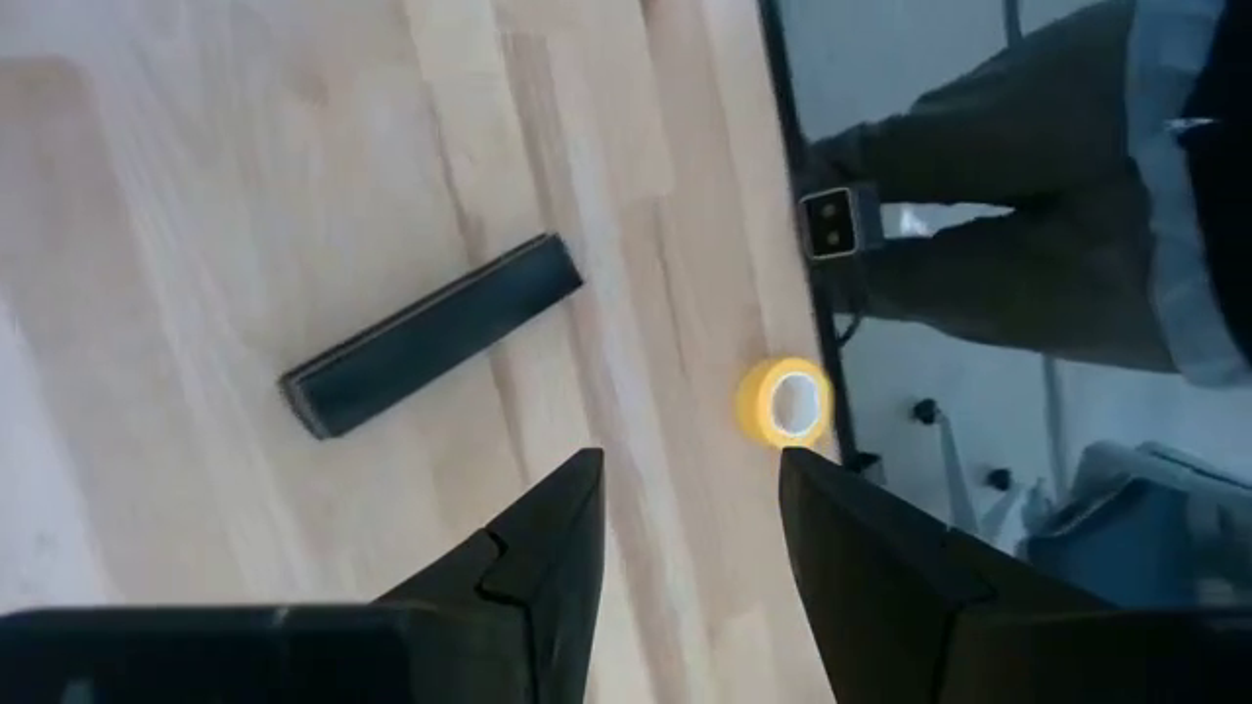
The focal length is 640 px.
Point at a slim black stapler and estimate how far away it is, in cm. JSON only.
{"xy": [433, 337], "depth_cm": 28.5}
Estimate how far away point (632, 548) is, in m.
0.391
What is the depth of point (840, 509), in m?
0.081
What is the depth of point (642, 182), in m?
0.389
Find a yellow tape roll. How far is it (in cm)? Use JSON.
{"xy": [787, 399], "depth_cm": 41.8}
